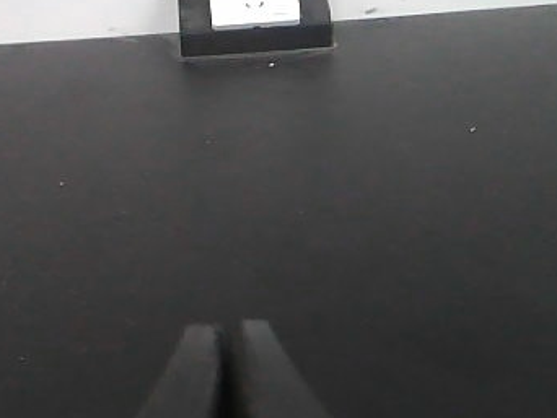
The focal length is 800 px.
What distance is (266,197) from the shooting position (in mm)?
499

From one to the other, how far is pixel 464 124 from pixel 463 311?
23.3cm

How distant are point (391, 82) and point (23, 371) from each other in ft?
1.384

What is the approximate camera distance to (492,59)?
719 millimetres

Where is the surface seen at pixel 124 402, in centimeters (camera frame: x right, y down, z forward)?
(-6.5, 8.2, 33.9)

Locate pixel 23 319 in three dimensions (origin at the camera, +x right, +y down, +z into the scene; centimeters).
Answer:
(-12.6, 5.5, 39.1)

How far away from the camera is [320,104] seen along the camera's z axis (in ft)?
2.087

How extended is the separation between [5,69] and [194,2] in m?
0.190

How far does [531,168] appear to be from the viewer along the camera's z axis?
1.721ft

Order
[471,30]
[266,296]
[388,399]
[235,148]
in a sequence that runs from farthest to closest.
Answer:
[471,30] → [235,148] → [266,296] → [388,399]

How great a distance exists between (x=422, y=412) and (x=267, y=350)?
0.779 ft

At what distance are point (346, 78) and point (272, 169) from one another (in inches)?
7.29

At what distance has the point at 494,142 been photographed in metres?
0.563

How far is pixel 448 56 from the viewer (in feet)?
2.387

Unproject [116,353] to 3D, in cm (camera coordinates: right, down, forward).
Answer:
(-7.5, 6.7, 36.7)

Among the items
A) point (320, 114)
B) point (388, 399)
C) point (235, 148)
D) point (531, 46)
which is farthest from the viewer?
point (531, 46)

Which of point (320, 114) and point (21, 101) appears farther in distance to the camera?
point (21, 101)

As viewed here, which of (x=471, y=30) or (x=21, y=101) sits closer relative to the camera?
(x=21, y=101)

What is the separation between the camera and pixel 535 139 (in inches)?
22.29

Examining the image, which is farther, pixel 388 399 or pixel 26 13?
pixel 26 13

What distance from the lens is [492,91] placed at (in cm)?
64.6

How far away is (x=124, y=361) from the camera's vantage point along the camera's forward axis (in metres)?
0.363
